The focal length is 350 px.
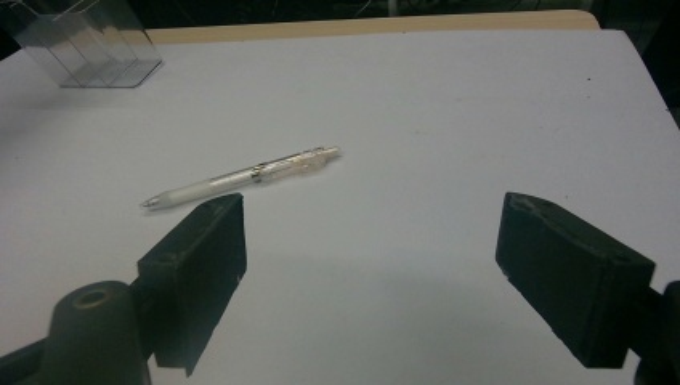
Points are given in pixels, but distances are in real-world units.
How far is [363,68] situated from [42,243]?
29.9 centimetres

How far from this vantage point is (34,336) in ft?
0.656

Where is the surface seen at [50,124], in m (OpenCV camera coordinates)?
(-0.310, -0.072, 0.371)

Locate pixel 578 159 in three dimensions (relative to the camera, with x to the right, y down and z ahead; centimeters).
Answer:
(15.5, -2.1, 22.4)

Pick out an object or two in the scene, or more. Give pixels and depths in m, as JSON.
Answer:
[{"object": "organizer", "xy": [84, 44], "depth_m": 0.367}, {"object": "pen", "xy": [241, 175], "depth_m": 0.250}]

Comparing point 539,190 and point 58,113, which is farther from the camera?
point 58,113

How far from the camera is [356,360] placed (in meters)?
0.165

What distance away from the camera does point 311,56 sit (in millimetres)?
372

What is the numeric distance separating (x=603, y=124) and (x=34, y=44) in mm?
548

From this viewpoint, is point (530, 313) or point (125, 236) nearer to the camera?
point (530, 313)

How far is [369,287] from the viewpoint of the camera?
0.189m

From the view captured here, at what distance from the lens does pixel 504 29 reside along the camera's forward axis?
34.4 cm

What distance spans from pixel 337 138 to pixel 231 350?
6.55 inches

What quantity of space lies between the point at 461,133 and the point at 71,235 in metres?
0.294

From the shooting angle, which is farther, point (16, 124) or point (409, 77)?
point (16, 124)

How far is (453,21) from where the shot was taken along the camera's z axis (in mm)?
410

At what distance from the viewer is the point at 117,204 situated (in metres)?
0.265

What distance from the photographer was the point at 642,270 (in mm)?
61
